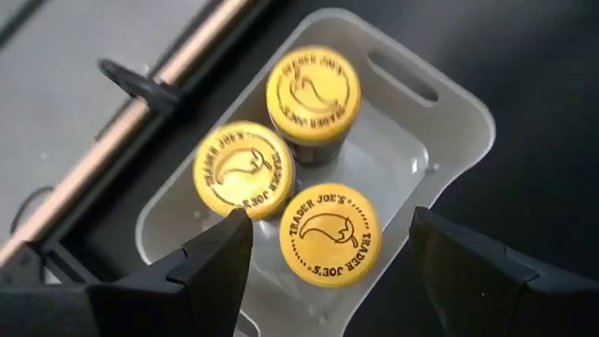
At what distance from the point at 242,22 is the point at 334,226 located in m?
0.22

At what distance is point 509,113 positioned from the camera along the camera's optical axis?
10.39 inches

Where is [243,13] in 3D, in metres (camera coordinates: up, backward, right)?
(0.147, -0.279, -0.054)

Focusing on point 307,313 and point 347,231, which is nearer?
point 347,231

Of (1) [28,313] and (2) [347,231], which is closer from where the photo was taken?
(1) [28,313]

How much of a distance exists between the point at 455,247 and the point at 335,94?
0.327ft

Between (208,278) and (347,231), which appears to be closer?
(208,278)

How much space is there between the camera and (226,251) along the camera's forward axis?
0.256ft

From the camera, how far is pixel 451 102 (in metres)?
0.19

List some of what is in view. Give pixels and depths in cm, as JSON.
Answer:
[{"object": "smooth translucent plastic bin", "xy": [449, 104], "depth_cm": 19.7}]

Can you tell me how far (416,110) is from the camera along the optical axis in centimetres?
22.9

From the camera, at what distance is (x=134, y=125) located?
0.823 ft

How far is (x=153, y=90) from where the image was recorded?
25.0cm

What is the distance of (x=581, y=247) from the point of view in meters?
0.24

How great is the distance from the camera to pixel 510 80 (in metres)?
0.27

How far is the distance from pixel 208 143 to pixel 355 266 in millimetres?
89

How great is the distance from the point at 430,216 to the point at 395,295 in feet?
0.57

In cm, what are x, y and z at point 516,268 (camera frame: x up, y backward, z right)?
(-2.0, -6.4, 4.5)
